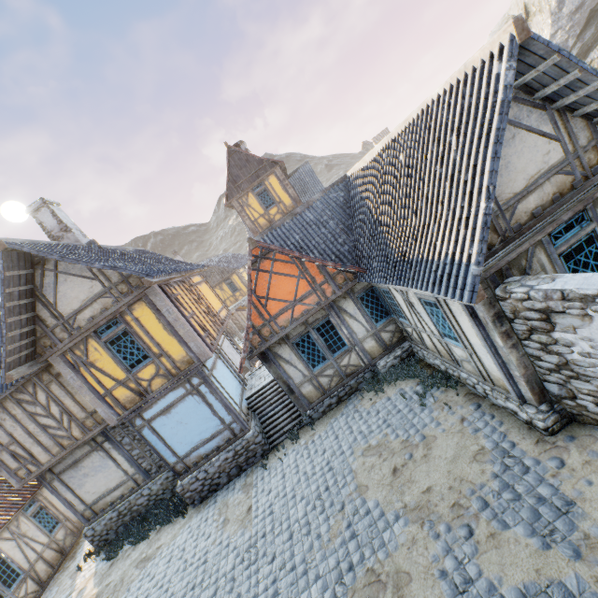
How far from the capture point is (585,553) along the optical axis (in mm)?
4125

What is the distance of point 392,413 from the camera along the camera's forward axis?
8.63m

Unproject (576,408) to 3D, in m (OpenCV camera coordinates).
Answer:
(4.99, 1.98, 5.39)

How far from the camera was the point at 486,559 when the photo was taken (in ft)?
15.4

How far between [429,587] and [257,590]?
3862 mm

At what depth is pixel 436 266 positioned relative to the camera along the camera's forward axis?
215 inches

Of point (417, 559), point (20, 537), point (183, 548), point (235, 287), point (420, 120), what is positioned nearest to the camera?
point (417, 559)

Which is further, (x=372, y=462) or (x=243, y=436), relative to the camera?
(x=243, y=436)

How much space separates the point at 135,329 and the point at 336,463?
24.4 ft

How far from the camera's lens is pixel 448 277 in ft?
16.7

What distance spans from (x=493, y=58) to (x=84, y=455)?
16.3 meters

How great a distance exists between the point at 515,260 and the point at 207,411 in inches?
385

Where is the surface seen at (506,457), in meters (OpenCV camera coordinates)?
(4.02, 3.06, 5.79)

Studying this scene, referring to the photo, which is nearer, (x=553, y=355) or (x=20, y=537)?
(x=553, y=355)

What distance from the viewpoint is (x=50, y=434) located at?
419 inches

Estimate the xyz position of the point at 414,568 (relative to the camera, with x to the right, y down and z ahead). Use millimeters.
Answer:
(1990, 4649, 5156)

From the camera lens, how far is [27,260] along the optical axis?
8.77 m

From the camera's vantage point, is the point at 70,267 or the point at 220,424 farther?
the point at 220,424

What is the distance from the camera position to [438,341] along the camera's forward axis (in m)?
7.99

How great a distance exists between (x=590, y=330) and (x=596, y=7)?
4085 centimetres

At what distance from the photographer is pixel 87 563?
1159 centimetres

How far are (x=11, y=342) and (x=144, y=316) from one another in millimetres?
3379

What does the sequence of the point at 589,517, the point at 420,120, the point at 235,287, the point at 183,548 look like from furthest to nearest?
the point at 235,287 → the point at 183,548 → the point at 420,120 → the point at 589,517
